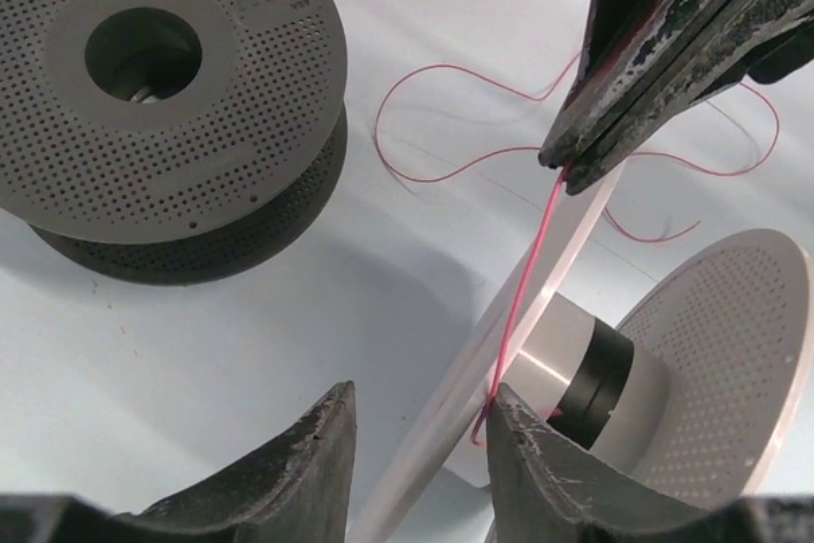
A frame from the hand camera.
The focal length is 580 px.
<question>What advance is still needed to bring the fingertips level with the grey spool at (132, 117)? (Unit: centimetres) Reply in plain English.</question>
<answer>The remaining forward travel before the fingers are even with the grey spool at (132, 117) is 16.9 centimeters.</answer>
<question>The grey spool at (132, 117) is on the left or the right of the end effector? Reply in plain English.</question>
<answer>To line up with the grey spool at (132, 117), the gripper must shift left.</answer>
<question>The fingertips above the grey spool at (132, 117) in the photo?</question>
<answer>No.</answer>
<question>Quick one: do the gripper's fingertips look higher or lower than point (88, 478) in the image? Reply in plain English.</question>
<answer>In the image, the gripper's fingertips appear higher than point (88, 478).</answer>
